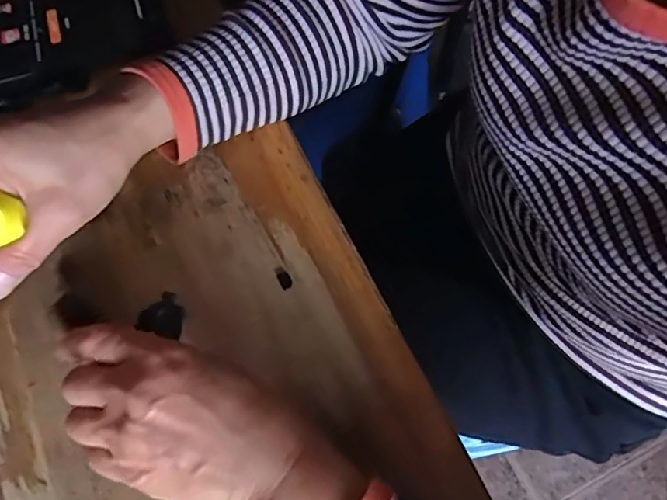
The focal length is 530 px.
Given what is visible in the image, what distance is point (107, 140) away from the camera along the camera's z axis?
265 millimetres

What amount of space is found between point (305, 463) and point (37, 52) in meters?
0.343

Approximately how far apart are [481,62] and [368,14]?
0.379 ft

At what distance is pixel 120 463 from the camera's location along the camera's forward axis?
0.776 ft

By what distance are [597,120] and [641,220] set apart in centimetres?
4.3

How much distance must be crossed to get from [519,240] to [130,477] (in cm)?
26.7

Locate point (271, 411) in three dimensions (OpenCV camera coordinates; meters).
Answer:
(-0.029, 0.075, 0.245)

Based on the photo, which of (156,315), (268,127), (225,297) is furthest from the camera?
(268,127)

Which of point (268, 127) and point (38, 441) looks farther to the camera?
point (268, 127)

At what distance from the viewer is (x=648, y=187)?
205 mm

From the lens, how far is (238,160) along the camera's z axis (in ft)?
1.163

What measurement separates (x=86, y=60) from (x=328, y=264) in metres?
0.238

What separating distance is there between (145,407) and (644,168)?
227 millimetres

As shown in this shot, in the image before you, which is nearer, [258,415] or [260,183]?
[258,415]

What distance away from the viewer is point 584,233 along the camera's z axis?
23.2 cm

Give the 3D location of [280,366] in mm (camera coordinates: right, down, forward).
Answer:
(-30, 66, 298)

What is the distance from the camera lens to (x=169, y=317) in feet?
0.901

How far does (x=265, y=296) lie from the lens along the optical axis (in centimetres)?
31.9

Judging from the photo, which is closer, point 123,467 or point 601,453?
point 123,467

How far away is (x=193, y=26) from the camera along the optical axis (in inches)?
15.99

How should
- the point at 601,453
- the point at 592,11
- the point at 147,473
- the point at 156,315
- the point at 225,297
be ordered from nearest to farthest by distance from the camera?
the point at 592,11 → the point at 147,473 → the point at 156,315 → the point at 225,297 → the point at 601,453

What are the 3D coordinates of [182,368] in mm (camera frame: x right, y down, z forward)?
(-69, 54, 241)

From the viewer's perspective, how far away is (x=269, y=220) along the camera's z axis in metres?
0.339
